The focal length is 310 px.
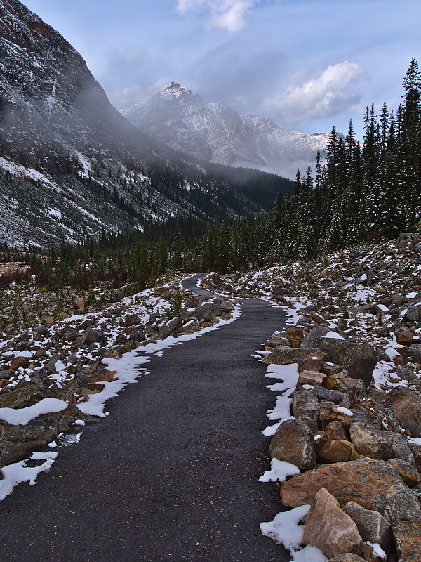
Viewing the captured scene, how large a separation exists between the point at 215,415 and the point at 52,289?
76983 millimetres

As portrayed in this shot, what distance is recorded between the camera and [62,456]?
585cm

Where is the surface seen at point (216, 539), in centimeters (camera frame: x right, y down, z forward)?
(7, 314, 379)

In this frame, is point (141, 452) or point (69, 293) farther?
point (69, 293)

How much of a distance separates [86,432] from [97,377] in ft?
11.8

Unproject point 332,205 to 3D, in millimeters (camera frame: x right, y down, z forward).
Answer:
(22584, -13993, 57781)

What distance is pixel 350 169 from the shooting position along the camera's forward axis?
210ft

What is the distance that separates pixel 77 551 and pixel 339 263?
32.5 meters

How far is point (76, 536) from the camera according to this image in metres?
3.95

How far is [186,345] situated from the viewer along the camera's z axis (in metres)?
14.2

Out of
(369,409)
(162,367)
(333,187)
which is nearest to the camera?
(369,409)

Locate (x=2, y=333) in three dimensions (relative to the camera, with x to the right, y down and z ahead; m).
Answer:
(-23.00, 5.78, 34.44)

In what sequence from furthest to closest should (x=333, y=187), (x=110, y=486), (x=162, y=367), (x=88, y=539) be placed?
1. (x=333, y=187)
2. (x=162, y=367)
3. (x=110, y=486)
4. (x=88, y=539)

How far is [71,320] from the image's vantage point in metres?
27.9

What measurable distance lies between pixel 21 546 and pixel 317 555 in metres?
3.53

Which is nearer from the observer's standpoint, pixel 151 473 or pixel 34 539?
pixel 34 539

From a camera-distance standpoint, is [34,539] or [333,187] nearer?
[34,539]

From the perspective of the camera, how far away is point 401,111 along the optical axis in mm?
66062

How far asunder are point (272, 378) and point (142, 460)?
4790 millimetres

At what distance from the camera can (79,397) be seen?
843 cm

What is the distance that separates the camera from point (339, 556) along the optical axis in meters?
3.12

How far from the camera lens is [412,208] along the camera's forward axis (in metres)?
39.8

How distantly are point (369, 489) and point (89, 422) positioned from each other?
5.76 metres
